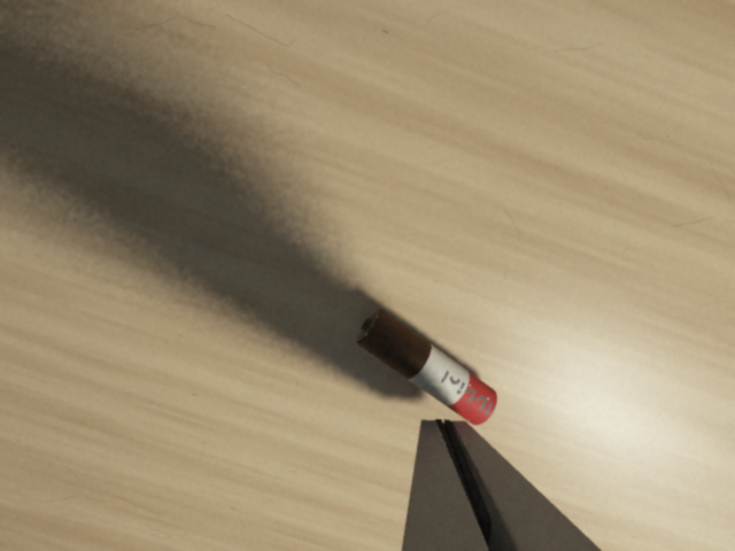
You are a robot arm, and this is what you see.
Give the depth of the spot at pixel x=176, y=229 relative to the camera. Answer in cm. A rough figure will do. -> 12cm
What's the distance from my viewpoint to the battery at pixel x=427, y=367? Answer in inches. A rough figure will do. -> 4in
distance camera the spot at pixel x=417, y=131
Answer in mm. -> 108mm
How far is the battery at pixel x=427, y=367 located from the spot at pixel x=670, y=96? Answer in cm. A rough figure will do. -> 11cm
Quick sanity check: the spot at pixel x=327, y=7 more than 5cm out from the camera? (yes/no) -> Yes
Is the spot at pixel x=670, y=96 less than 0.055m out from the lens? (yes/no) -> No
